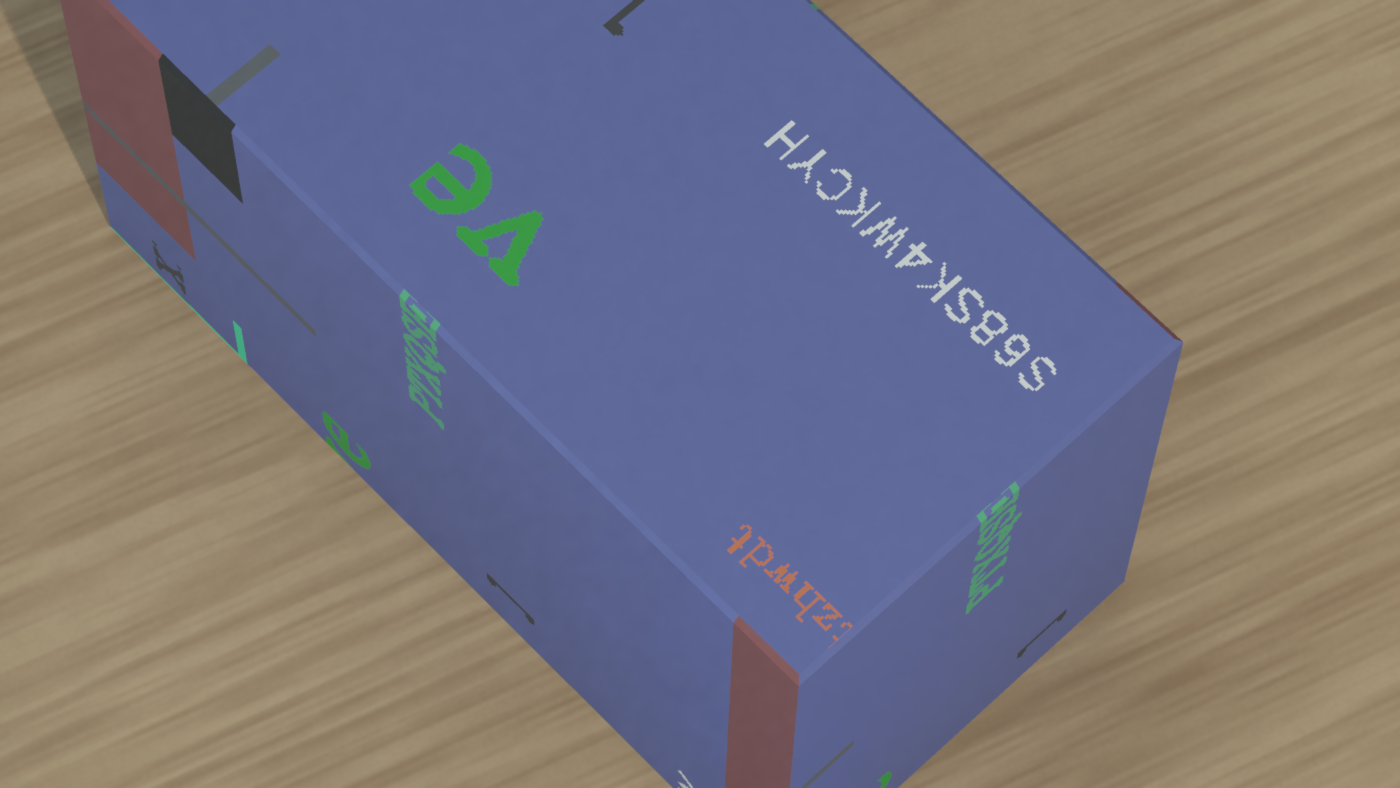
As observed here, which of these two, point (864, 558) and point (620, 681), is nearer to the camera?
point (864, 558)

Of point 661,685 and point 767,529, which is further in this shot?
point 661,685

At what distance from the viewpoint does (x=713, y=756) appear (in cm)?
58.5

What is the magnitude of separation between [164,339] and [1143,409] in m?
0.14

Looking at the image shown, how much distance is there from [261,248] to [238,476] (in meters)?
0.05

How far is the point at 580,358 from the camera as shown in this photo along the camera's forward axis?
553 mm

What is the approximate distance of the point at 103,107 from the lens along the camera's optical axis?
603mm

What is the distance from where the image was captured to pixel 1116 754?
61.4 cm

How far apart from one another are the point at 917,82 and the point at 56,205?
0.12 metres

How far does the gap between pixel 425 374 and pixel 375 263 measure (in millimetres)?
19

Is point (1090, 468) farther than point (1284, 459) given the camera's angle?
No

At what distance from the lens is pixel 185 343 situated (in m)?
0.64

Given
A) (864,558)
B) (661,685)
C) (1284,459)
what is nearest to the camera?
(864,558)

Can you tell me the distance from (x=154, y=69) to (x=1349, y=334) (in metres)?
0.17

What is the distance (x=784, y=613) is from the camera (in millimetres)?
540

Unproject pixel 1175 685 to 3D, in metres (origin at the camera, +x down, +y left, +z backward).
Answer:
(0.038, -0.061, -0.618)

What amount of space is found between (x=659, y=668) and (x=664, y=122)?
0.07m

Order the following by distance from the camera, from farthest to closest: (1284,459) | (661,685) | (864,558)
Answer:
(1284,459) > (661,685) > (864,558)

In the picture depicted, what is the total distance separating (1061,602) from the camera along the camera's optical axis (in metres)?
0.60

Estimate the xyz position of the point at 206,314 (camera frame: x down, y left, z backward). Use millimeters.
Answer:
(-10, 65, -633)

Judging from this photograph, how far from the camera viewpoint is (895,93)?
22.36 inches

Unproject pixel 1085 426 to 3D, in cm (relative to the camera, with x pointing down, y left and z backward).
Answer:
(0.4, -4.4, -55.1)

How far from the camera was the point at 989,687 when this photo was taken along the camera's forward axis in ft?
2.00
